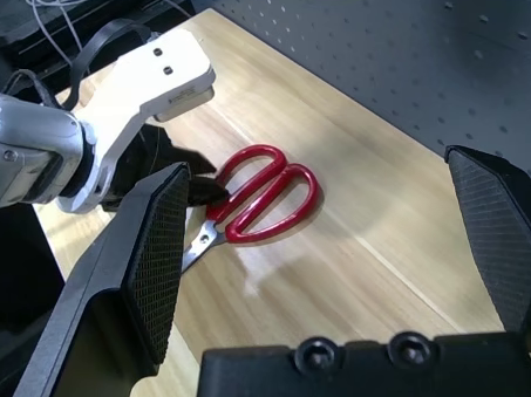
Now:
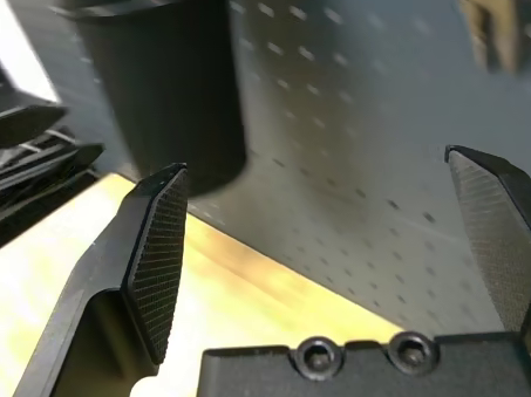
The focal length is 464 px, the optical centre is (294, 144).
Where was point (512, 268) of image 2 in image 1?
on the gripper
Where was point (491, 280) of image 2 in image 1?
on the gripper
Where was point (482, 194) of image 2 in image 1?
on the gripper
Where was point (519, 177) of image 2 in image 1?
on the gripper
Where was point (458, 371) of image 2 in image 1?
on the gripper
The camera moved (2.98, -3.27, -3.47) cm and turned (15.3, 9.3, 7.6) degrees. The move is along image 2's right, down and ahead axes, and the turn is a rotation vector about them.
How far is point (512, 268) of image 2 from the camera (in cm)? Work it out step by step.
Same point in image 1: it moves with the camera, so can't triangulate
Depth by eye: about 8.7 cm
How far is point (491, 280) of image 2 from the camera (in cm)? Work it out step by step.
Same point in image 1: it moves with the camera, so can't triangulate
Depth by eye: about 9.6 cm
